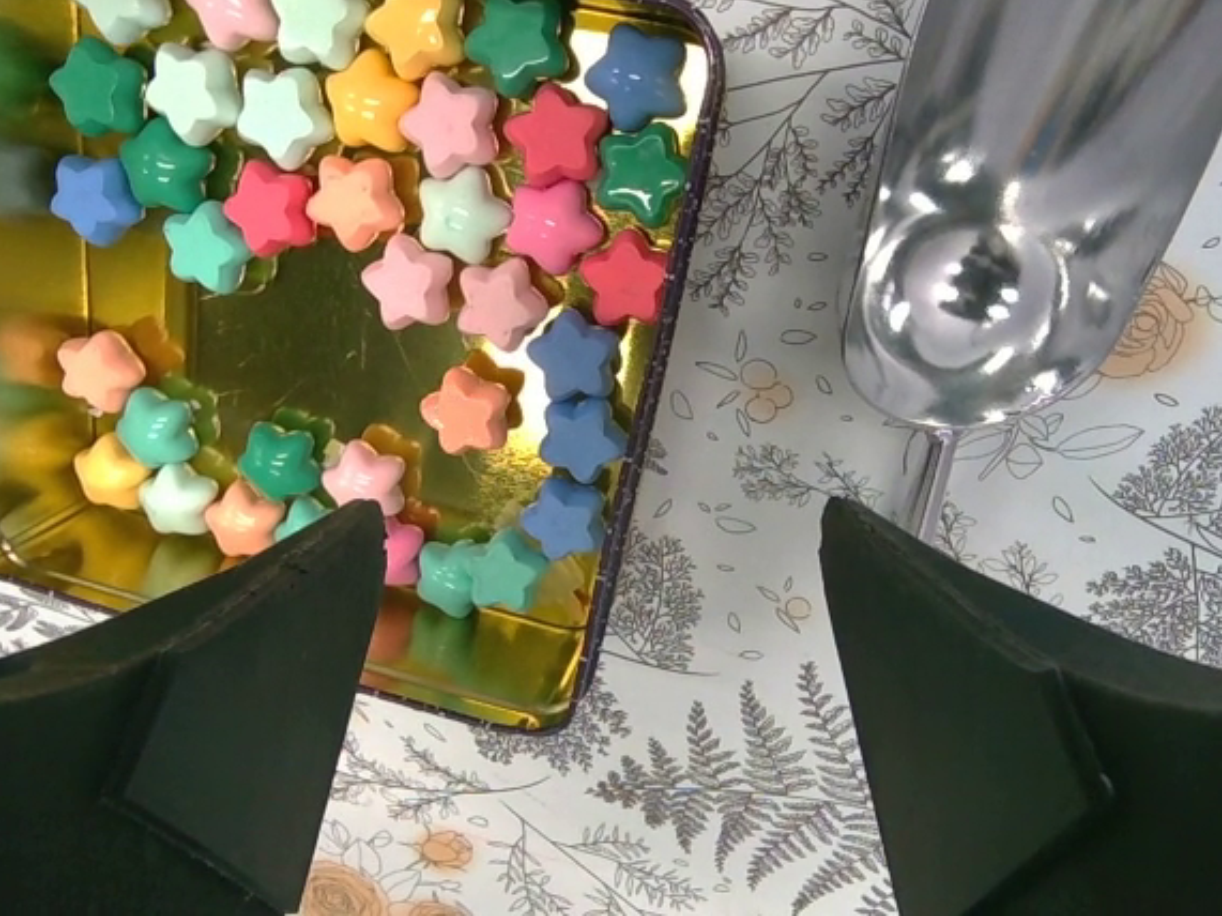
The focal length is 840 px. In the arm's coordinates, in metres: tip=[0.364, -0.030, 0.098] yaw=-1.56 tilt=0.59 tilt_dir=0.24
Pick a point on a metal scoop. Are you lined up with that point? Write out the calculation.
Metal scoop: at (1073, 71)
Spot straight below the gripper: (628, 457)
Gap right in the image: about 0.077 m
Gap up in the image: about 0.076 m
Image right, in the arm's axes = (cos(yaw), sin(yaw)) = (cos(-1.56), sin(-1.56)) = (0.011, -1.000)
Image up, in the arm's axes = (-sin(yaw), cos(yaw)) = (1.000, 0.011)
Move = gap right * image right + gap up * image up = 0.077 * (0.011, -1.000) + 0.076 * (1.000, 0.011) = (0.077, -0.076) m
New position = tip + move = (0.364, -0.030) + (0.077, -0.076) = (0.441, -0.106) m
Distance to move = sqrt(0.077^2 + (-0.076)^2) = 0.108 m
Lined up (within 0.02 m)? 0.108 >= 0.02, so no
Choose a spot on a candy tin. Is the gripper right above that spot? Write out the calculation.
Candy tin: at (313, 215)
Spot straight below the gripper: (628, 457)
Gap right in the image: about -0.084 m
Gap up in the image: about 0.047 m
Image right, in the arm's axes = (cos(yaw), sin(yaw)) = (cos(-1.56), sin(-1.56)) = (0.011, -1.000)
Image up, in the arm's axes = (-sin(yaw), cos(yaw)) = (1.000, 0.011)
Move = gap right * image right + gap up * image up = -0.084 * (0.011, -1.000) + 0.047 * (1.000, 0.011) = (0.046, 0.085) m
New position = tip + move = (0.364, -0.030) + (0.046, 0.085) = (0.410, 0.055) m
Distance to move = sqrt(0.046^2 + 0.085^2) = 0.097 m
Lined up (within 0.02 m)? 0.097 >= 0.02, so no
